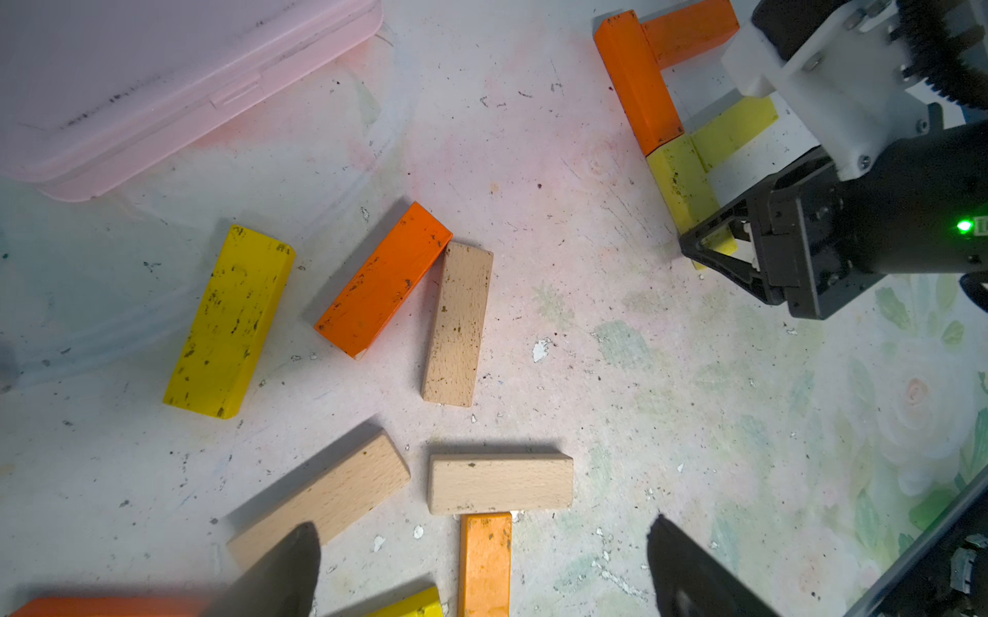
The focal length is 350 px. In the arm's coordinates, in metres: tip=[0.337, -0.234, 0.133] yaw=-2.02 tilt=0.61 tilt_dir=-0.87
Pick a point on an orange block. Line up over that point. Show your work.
Orange block: at (362, 309)
Going straight down, the gripper lands at: (430, 435)
Error right in the picture ≈ -0.041 m
Error up in the picture ≈ 0.068 m
Picture right, in the arm's axes = (cos(yaw), sin(yaw)) = (cos(-2.02), sin(-2.02)) = (-0.434, -0.901)
Picture up, in the arm's axes = (-sin(yaw), cos(yaw)) = (0.901, -0.434)
Move = error right × picture right + error up × picture up = -0.041 × (-0.434, -0.901) + 0.068 × (0.901, -0.434) = (0.079, 0.007) m
Target = tip + move = (0.337, -0.234) + (0.079, 0.007) = (0.416, -0.227) m
Distance to move = √(0.079² + 0.007²) = 0.079 m
Lined up before moving (within 0.02 m)? 0.079 ≥ 0.02, so no
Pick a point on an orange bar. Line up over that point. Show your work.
Orange bar: at (694, 29)
Going straight down, the gripper lands at: (430, 435)
Error right in the picture ≈ 0.187 m
Error up in the picture ≈ 0.268 m
Picture right, in the arm's axes = (cos(yaw), sin(yaw)) = (cos(-2.02), sin(-2.02)) = (-0.434, -0.901)
Picture up, in the arm's axes = (-sin(yaw), cos(yaw)) = (0.901, -0.434)
Move = error right × picture right + error up × picture up = 0.187 × (-0.434, -0.901) + 0.268 × (0.901, -0.434) = (0.160, -0.285) m
Target = tip + move = (0.337, -0.234) + (0.160, -0.285) = (0.497, -0.519) m
Distance to move = √(0.160² + (-0.285)²) = 0.327 m
Lined up before moving (within 0.02 m)? 0.327 ≥ 0.02, so no
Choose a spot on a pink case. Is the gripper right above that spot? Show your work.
Pink case: at (125, 75)
Going straight down, the gripper lands at: (430, 435)
Error right in the picture ≈ -0.140 m
Error up in the picture ≈ 0.161 m
Picture right, in the arm's axes = (cos(yaw), sin(yaw)) = (cos(-2.02), sin(-2.02)) = (-0.434, -0.901)
Picture up, in the arm's axes = (-sin(yaw), cos(yaw)) = (0.901, -0.434)
Move = error right × picture right + error up × picture up = -0.140 × (-0.434, -0.901) + 0.161 × (0.901, -0.434) = (0.206, 0.056) m
Target = tip + move = (0.337, -0.234) + (0.206, 0.056) = (0.543, -0.178) m
Distance to move = √(0.206² + 0.056²) = 0.213 m
Lined up (within 0.02 m)? 0.213 ≥ 0.02, so no
